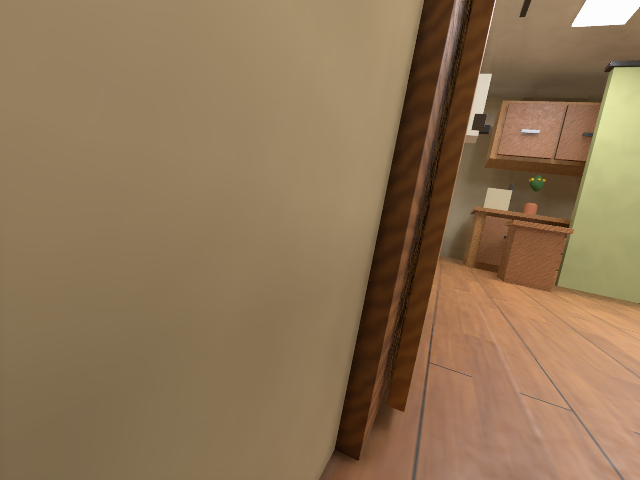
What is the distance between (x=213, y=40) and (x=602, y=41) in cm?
572.2

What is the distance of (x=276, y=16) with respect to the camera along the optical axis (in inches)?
6.69

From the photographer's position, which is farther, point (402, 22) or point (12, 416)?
point (402, 22)

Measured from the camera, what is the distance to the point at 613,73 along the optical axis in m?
3.70

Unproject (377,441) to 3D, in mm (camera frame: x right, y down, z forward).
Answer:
(121, 425, 630)

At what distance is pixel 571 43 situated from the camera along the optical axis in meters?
3.94

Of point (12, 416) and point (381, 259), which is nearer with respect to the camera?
point (12, 416)

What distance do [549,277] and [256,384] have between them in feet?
14.32

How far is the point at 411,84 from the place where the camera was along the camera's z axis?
1.705 ft

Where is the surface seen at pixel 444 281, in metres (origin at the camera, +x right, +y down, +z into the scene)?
(1.222, 0.407, 2.930)

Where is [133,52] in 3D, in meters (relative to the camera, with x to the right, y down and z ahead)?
(-0.065, -0.066, 0.105)

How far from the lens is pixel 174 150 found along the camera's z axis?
0.13 metres

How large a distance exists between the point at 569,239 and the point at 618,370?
3269mm

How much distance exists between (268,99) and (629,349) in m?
2.45

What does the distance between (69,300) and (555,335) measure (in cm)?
221.4

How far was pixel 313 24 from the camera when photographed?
0.679 feet

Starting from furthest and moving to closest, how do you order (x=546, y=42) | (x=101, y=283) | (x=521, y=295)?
(x=546, y=42)
(x=521, y=295)
(x=101, y=283)

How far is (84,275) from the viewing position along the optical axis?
0.343 ft

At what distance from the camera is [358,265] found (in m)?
0.46

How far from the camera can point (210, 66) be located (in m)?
0.14

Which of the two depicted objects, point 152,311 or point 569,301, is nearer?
point 152,311

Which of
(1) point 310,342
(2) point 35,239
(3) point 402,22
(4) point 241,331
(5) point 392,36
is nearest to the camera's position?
(2) point 35,239

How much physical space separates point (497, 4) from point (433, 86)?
436.2cm
